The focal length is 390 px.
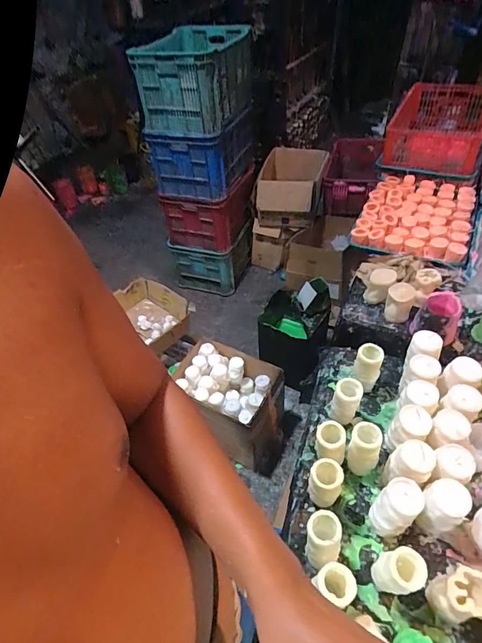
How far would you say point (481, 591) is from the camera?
552mm

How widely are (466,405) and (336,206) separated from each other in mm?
1421

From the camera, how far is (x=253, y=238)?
82.23 inches

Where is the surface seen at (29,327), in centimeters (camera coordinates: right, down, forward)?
(-12.8, 0.3, 23.9)

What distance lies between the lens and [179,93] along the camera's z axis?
54.65 inches

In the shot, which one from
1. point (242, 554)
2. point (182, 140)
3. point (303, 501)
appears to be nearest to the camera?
point (242, 554)

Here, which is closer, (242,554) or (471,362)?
(242,554)

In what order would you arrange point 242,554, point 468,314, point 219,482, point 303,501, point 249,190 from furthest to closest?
point 249,190, point 468,314, point 303,501, point 219,482, point 242,554

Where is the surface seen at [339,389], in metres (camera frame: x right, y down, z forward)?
(0.188, 0.131, 0.752)

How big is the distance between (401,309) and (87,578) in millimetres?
875

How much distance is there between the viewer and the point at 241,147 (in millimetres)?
1675

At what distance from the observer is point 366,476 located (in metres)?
0.737

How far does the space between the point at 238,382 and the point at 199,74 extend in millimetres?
1071

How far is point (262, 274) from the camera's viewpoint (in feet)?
7.232

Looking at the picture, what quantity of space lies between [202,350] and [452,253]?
2.822ft

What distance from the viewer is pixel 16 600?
0.711 ft

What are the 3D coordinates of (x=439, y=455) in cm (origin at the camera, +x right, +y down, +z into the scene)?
(33.3, 22.5, 66.0)

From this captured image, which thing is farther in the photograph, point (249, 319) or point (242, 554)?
point (249, 319)

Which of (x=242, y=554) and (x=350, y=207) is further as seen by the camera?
(x=350, y=207)

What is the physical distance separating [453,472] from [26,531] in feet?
2.083

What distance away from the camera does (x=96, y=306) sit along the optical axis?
1.033 ft

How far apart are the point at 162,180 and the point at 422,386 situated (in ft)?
4.544

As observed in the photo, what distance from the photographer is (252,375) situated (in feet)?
4.639
